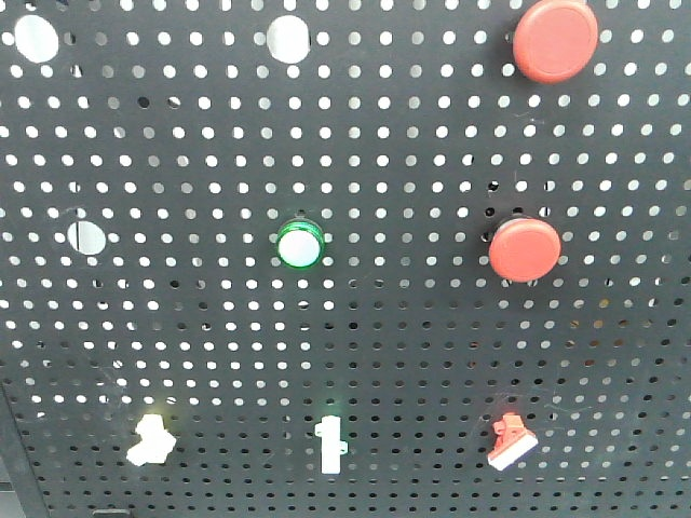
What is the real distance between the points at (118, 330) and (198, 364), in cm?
5.6
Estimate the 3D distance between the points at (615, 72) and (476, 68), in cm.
7.3
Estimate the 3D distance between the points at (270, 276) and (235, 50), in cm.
13.1
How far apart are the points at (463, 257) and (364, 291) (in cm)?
6.4
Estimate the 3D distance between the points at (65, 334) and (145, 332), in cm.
5.3
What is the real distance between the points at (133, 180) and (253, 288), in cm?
9.4
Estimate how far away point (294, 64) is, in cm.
27.3
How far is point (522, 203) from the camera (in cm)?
30.7
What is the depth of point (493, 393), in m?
0.371
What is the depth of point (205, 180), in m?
0.299
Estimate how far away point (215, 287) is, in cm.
32.9
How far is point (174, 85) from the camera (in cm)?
27.7
